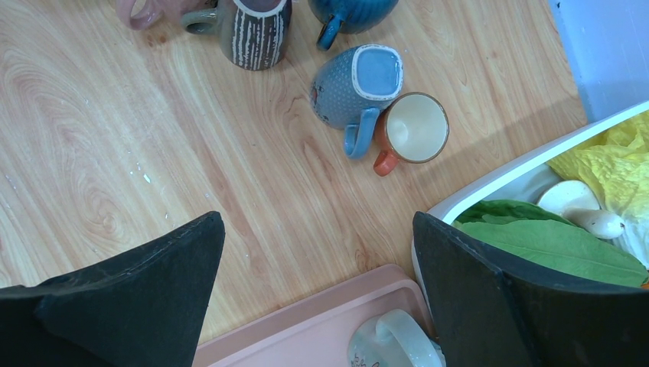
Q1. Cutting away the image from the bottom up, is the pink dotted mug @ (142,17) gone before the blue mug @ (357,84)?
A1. no

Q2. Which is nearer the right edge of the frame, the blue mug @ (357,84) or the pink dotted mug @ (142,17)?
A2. the blue mug

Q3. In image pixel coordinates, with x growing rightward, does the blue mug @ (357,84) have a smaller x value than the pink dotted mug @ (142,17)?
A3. no

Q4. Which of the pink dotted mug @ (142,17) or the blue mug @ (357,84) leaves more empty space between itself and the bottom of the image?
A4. the pink dotted mug

